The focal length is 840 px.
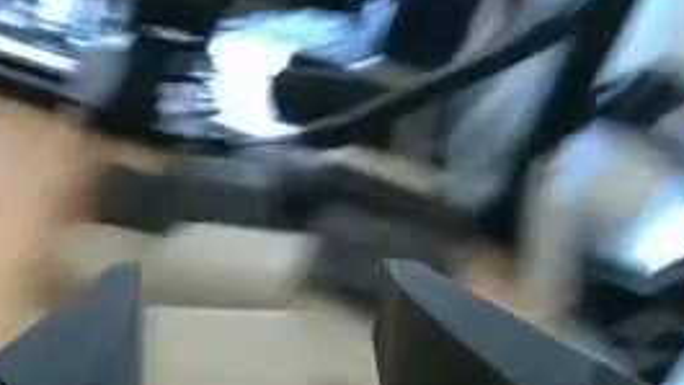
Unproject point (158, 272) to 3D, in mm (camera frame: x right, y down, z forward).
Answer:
(-97, 43, 437)

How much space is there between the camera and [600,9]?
0.774 m

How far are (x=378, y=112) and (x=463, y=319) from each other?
2.381 feet

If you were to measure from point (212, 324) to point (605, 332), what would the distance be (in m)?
0.622

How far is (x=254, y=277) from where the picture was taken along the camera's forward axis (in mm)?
440

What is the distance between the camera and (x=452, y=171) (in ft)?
3.001

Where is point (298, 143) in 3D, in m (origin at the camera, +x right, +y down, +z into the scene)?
(-0.043, -0.046, 0.786)

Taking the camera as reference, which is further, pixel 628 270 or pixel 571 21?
pixel 628 270

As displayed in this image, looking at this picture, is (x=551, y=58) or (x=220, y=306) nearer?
(x=220, y=306)

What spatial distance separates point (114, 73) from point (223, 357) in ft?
1.459

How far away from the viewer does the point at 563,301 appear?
846mm

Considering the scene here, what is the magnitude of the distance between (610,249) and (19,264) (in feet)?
2.049

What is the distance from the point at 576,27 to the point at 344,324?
0.404 meters

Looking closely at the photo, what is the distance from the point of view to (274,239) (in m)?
0.500

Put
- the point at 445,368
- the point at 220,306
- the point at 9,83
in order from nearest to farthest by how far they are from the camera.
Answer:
the point at 445,368 → the point at 220,306 → the point at 9,83

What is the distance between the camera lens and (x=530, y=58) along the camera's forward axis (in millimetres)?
812

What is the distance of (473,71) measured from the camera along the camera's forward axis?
80.6 cm

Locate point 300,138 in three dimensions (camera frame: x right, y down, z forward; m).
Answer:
(-0.041, -0.051, 0.789)

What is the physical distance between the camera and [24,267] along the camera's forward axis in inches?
18.41

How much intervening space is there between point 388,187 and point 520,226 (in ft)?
0.420

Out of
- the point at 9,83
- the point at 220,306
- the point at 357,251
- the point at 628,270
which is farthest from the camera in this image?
the point at 628,270

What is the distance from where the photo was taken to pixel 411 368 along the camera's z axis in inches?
3.66

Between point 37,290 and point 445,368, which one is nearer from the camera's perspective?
point 445,368
